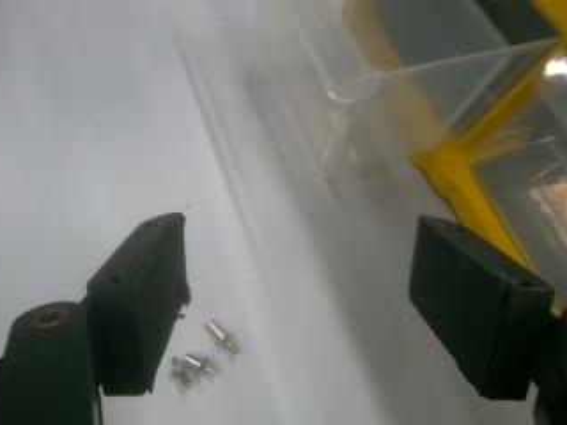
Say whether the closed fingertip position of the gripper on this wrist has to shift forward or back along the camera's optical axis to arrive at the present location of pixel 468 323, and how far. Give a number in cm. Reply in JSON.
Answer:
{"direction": "back", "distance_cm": 3.3}

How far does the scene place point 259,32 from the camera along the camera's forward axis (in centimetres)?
26.1

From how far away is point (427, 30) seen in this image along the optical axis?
0.200m

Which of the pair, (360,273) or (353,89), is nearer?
(353,89)

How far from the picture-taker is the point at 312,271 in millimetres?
215

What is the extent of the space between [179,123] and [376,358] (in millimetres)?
178

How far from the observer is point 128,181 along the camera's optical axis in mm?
216

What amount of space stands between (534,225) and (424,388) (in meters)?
0.103

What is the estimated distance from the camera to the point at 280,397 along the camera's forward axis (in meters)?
0.185

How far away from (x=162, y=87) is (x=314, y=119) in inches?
4.01

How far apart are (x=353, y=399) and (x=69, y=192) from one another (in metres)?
0.186

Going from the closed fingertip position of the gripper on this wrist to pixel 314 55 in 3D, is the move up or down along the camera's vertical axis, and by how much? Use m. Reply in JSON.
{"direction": "up", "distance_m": 0.070}

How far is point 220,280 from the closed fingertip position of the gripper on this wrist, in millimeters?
102

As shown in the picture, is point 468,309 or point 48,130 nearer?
point 468,309

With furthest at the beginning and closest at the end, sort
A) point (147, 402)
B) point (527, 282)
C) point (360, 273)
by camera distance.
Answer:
point (360, 273) > point (147, 402) > point (527, 282)

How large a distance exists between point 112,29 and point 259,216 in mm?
172

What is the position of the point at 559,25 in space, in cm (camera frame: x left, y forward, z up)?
(-11.1, 16.1, 7.6)

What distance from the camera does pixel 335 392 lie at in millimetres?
191

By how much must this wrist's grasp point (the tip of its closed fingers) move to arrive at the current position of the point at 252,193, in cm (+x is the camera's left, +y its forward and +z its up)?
(2.1, 11.5, 1.8)

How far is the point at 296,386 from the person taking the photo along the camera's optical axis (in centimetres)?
18.9

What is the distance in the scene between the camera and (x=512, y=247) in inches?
8.42

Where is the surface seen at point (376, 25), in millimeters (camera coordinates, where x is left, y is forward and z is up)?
(-57, 240, 116)

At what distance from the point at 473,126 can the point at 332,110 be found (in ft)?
0.293

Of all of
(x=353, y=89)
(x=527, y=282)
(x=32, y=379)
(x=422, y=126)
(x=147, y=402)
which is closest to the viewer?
(x=32, y=379)

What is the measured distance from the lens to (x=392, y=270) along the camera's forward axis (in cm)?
22.5

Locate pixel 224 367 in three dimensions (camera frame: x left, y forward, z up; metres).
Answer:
(0.029, 0.186, -0.076)

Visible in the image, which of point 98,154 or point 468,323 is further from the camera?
point 98,154
